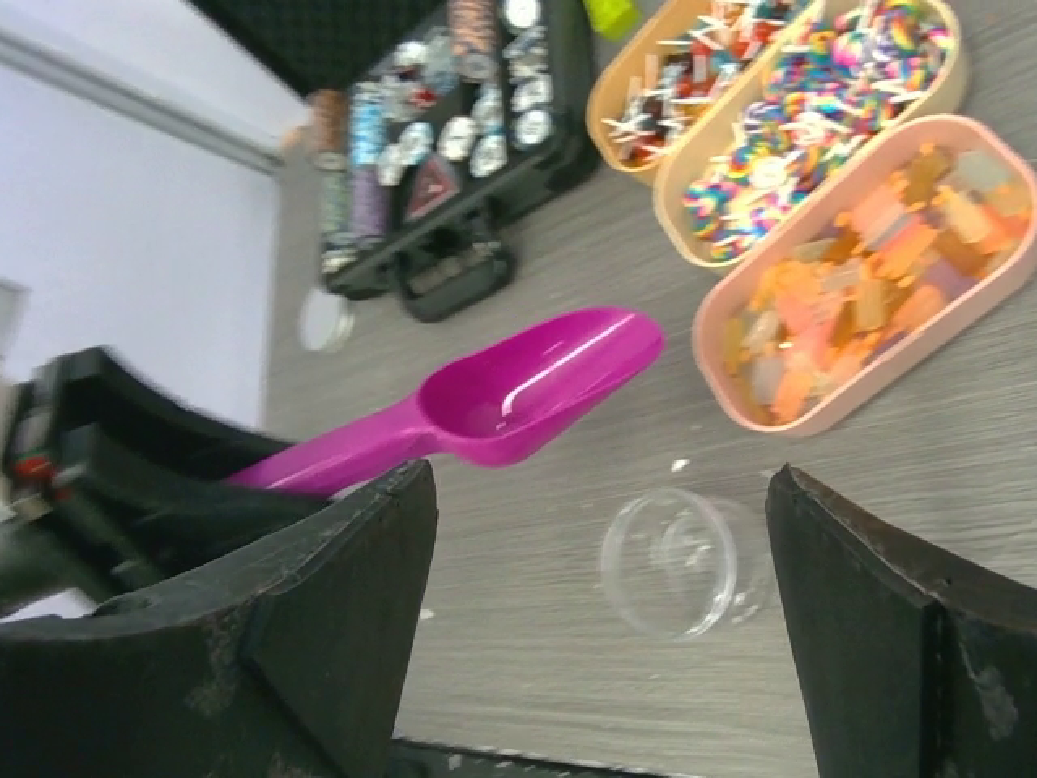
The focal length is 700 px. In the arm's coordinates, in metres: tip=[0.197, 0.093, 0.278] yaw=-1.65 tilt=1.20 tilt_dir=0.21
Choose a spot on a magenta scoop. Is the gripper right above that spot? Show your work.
Magenta scoop: at (499, 401)
Spot straight below the gripper: (921, 528)
Offset right in the picture ~ -0.154 m
Offset up in the picture ~ 0.061 m
Picture right, in the arm's axes = (cos(yaw), sin(yaw)) = (cos(-1.65), sin(-1.65)) = (-0.079, -0.997)
Picture up, in the arm's axes = (-sin(yaw), cos(yaw)) = (0.997, -0.079)
Move = offset right * picture right + offset up * picture up = -0.154 * (-0.079, -0.997) + 0.061 * (0.997, -0.079) = (0.073, 0.149) m
Goal = tip + move = (0.197, 0.093) + (0.073, 0.149) = (0.270, 0.242) m
Length of the move = sqrt(0.073**2 + 0.149**2) = 0.166 m
Lined up (within 0.02 m)? 0.166 >= 0.02, so no
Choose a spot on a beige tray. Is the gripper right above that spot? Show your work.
Beige tray: at (958, 133)
Spot straight below the gripper: (921, 528)
Offset right in the picture ~ 0.047 m
Offset up in the picture ~ 0.193 m
Picture right, in the arm's axes = (cos(yaw), sin(yaw)) = (cos(-1.65), sin(-1.65)) = (-0.079, -0.997)
Picture up, in the arm's axes = (-sin(yaw), cos(yaw)) = (0.997, -0.079)
Move = offset right * picture right + offset up * picture up = 0.047 * (-0.079, -0.997) + 0.193 * (0.997, -0.079) = (0.189, -0.062) m
Goal = tip + move = (0.197, 0.093) + (0.189, -0.062) = (0.386, 0.031) m
Length of the move = sqrt(0.189**2 + (-0.062)**2) = 0.199 m
Lined up (within 0.02 m)? 0.199 >= 0.02, so no
